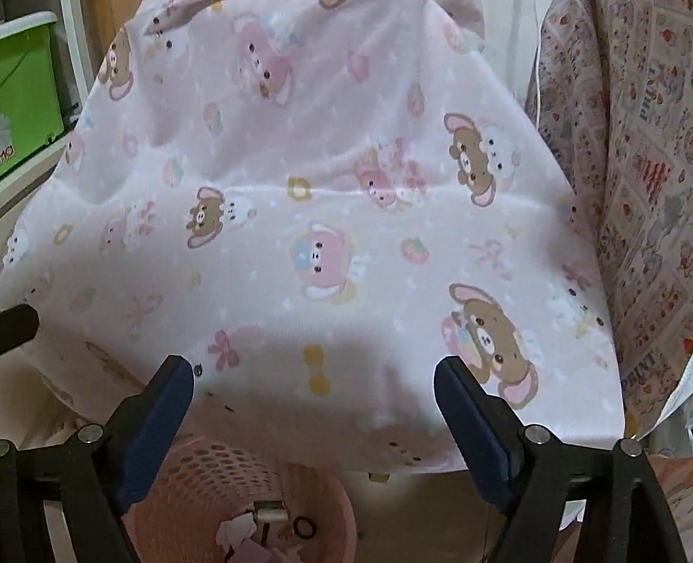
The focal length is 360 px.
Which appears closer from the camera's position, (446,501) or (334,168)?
(334,168)

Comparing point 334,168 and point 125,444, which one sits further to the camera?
point 334,168

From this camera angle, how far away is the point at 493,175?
12.77 inches

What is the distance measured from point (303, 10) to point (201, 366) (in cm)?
27.5

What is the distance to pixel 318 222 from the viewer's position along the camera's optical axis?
0.999 feet

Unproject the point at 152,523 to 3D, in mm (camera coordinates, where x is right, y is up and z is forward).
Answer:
(-213, -284, 300)

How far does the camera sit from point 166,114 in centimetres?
31.1

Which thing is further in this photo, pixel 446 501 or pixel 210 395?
pixel 446 501

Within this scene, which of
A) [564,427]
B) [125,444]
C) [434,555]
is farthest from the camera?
[434,555]

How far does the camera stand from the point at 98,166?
31.2 cm

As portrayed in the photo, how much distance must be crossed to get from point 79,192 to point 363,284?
0.340m

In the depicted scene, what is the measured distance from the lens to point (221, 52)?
26.3 cm

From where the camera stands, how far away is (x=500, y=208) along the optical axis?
32.4 cm

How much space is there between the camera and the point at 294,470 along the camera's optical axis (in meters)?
0.424

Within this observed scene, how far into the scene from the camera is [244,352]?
205mm

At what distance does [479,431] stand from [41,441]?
0.793 meters

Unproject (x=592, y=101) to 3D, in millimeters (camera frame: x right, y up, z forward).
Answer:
(289, 198, 303)

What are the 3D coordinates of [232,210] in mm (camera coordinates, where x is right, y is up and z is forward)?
(-106, 67, 321)

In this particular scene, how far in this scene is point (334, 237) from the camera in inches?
11.36

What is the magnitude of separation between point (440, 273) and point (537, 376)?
0.339ft

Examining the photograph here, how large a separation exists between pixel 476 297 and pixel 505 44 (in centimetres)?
37.2

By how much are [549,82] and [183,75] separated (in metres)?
0.449

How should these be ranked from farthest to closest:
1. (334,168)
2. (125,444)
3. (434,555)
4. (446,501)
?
(446,501), (434,555), (334,168), (125,444)
